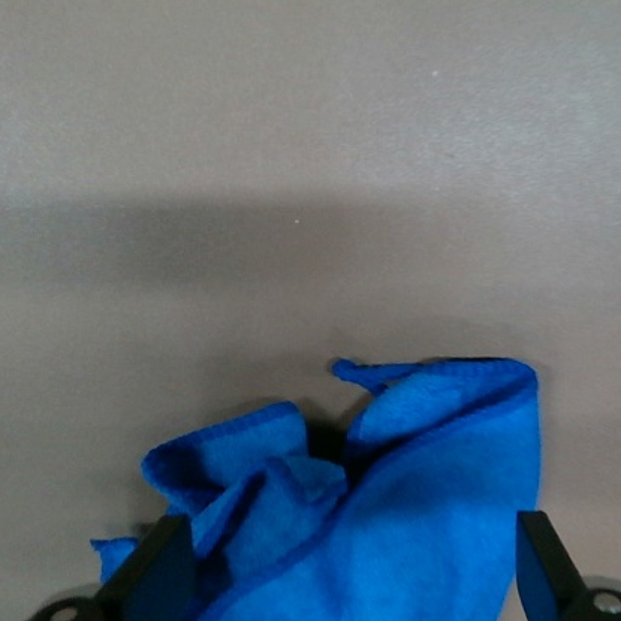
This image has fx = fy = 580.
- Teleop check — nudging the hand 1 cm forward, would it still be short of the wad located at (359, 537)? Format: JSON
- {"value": true}
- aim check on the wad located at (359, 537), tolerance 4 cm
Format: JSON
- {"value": true}
